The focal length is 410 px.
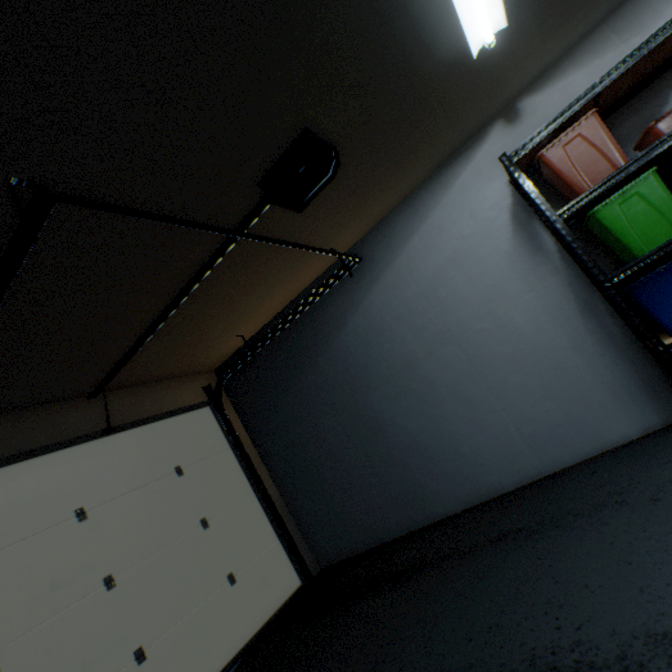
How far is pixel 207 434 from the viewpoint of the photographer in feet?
13.6

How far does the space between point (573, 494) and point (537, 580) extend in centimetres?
87

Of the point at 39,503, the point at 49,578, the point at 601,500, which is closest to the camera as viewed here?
the point at 601,500

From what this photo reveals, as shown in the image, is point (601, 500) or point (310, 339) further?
point (310, 339)

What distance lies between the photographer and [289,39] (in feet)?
5.43

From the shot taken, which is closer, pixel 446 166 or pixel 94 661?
pixel 94 661

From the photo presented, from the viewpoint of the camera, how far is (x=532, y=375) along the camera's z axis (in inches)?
126

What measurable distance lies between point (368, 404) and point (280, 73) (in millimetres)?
2799

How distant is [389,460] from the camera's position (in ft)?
12.5

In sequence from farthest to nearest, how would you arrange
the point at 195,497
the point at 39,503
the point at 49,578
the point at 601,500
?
the point at 195,497 → the point at 39,503 → the point at 49,578 → the point at 601,500

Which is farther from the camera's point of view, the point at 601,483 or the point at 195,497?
the point at 195,497

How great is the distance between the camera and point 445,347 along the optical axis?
11.5 feet

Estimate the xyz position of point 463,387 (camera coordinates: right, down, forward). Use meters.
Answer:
(1.04, 0.43, 3.46)

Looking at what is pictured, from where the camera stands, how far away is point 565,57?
2976mm

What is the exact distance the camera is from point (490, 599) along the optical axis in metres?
2.05

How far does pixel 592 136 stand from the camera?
2.46 meters

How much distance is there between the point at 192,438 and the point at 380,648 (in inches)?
101

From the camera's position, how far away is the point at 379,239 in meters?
3.71

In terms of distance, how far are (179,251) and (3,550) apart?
7.17ft

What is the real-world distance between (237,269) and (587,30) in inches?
113

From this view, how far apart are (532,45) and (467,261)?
4.64 feet

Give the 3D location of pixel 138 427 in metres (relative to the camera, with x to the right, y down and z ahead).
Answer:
(-1.80, 0.83, 3.63)

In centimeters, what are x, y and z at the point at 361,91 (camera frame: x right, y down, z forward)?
(12, -125, 215)
